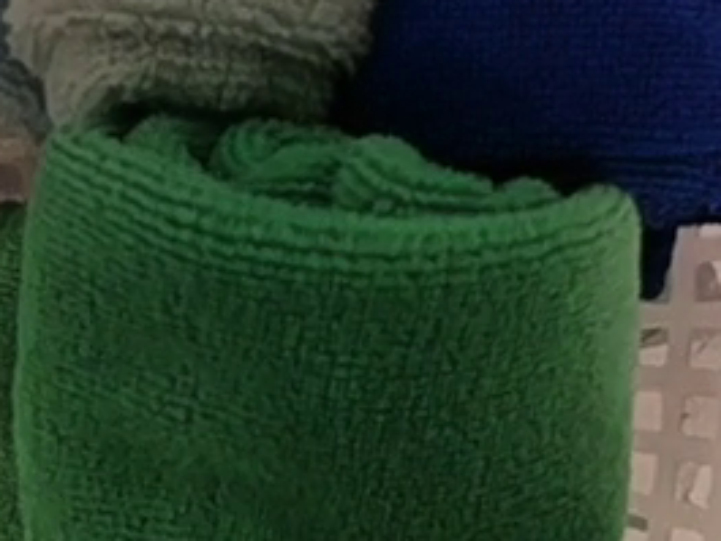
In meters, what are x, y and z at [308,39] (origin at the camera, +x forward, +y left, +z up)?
(0.105, 0.006, 0.027)

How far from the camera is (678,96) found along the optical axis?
0.102 meters

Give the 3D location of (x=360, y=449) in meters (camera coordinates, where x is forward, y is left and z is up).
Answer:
(0.090, 0.000, -0.018)

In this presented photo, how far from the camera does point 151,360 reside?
0.092 metres

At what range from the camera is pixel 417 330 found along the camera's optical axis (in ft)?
0.283

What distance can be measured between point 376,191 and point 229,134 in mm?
20

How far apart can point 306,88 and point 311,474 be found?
0.046 m

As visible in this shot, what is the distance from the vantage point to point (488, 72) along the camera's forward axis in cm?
10.6

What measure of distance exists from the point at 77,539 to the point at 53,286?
0.094 ft

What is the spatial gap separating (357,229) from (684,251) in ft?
0.259

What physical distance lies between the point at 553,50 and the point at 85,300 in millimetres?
59

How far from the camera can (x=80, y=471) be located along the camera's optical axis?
0.319 ft

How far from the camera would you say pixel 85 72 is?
108 mm

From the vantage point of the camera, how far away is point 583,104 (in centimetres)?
10.3

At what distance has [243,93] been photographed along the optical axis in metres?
0.107

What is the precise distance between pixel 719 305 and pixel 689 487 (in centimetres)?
2.9

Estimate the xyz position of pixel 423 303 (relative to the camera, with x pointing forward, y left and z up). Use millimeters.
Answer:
(86, -6, -3)

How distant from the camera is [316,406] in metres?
0.089
